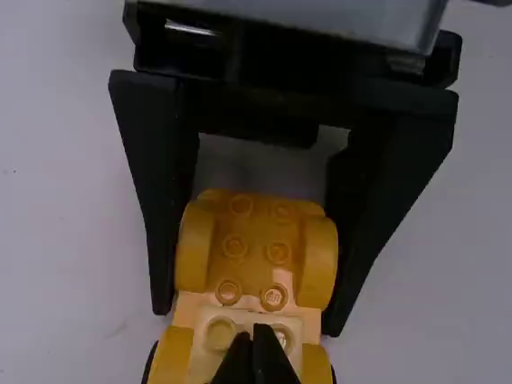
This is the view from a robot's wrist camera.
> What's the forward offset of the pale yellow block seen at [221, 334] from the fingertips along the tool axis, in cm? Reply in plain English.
The fingertips would draw level with the pale yellow block seen at [221, 334] after a forward move of 1.1 centimeters.
